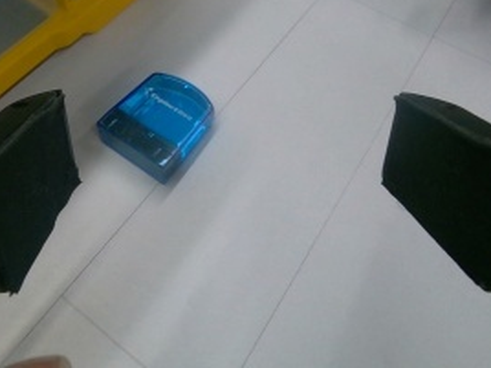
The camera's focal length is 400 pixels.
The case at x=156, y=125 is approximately six centimetres in width.
